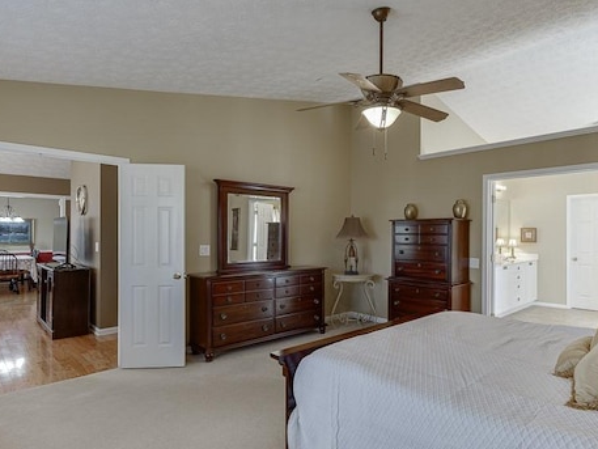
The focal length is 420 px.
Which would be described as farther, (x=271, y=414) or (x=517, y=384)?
(x=271, y=414)

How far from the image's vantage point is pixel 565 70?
4689mm

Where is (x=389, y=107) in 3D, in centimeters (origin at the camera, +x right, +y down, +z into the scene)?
(64, -81, 289)

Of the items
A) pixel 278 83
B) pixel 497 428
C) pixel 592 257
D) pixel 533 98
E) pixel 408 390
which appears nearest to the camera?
pixel 497 428

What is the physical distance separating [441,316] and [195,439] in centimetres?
184

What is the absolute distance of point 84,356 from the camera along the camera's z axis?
15.6 feet

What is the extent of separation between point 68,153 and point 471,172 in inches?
167

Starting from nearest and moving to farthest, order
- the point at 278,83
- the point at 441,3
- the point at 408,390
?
1. the point at 408,390
2. the point at 441,3
3. the point at 278,83

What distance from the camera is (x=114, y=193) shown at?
226 inches

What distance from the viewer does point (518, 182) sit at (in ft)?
24.0

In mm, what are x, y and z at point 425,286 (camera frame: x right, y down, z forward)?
(1546, 747, 4930)

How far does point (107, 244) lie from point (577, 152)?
5.58 metres

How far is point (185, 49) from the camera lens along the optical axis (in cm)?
352

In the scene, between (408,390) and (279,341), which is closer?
(408,390)

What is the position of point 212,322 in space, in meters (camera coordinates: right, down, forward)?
(-0.87, 1.02, 4.44)

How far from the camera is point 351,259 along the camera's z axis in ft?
19.8

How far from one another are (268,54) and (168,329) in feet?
9.12

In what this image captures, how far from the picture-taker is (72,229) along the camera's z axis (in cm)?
708

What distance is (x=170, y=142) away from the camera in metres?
4.73

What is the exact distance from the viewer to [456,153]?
5057 millimetres

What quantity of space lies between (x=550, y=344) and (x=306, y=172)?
4.10 m

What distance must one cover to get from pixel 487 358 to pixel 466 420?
0.65m
